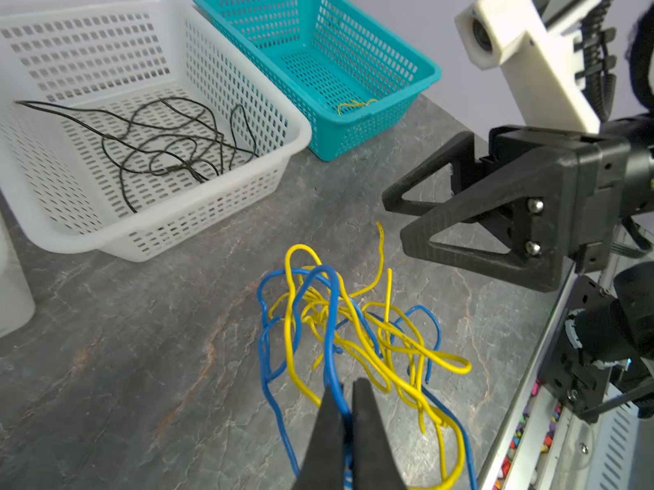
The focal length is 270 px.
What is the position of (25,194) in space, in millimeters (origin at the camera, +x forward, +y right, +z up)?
(232, -238, 37)

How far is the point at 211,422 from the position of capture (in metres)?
0.263

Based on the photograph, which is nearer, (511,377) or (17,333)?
(17,333)

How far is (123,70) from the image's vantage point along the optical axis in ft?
1.409

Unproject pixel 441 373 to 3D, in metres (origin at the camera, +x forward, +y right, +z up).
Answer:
(0.311, 0.132, -0.137)

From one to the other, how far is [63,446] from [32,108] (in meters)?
0.380

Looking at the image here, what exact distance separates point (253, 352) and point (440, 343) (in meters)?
0.214

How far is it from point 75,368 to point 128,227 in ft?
0.479

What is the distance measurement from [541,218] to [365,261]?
0.247 m

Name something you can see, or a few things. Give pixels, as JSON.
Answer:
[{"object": "blue cable", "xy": [330, 323]}]

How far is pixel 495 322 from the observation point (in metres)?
0.352

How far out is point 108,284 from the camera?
31.0cm

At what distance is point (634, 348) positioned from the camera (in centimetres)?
29.2

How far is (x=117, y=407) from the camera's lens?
26.1cm

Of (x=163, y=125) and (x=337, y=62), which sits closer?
(x=163, y=125)

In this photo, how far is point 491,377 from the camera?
0.317 m

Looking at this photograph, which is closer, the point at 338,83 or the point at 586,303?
the point at 586,303

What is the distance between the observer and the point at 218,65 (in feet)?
1.310
